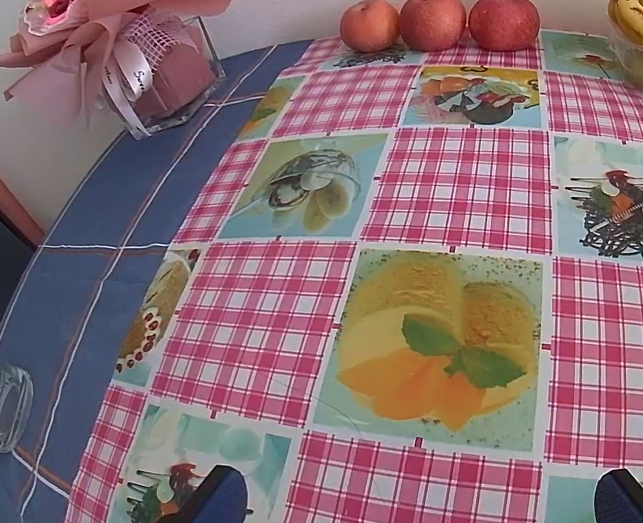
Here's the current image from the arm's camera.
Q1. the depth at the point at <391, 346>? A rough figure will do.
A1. 217 millimetres

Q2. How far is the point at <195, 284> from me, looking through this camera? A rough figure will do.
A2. 299 millimetres

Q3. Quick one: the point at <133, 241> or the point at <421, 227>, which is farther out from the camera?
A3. the point at <133, 241>

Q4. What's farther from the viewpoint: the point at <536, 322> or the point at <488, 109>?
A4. the point at <488, 109>

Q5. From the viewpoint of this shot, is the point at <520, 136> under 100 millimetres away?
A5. no

